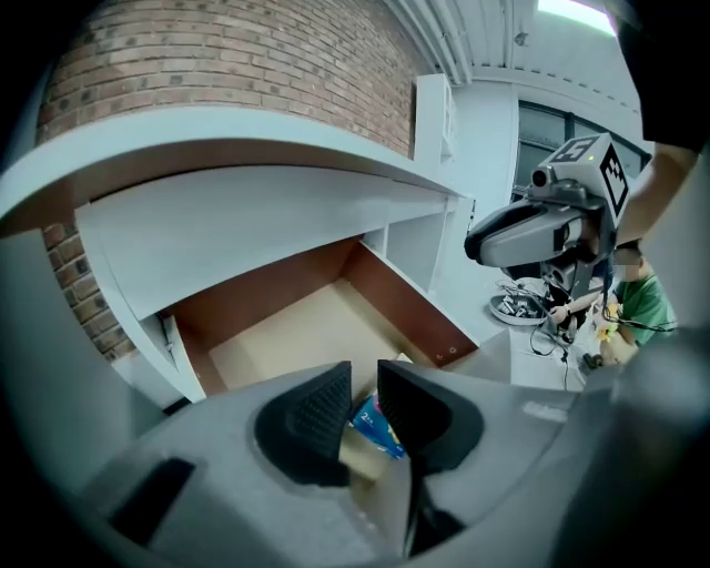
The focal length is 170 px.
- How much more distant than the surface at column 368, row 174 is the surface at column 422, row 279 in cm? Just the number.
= 62.8
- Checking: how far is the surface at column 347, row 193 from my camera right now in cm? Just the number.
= 17.7
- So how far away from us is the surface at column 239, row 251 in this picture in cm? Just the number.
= 11.0
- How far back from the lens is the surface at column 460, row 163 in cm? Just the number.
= 186.4
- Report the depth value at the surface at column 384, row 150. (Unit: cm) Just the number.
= 11.0
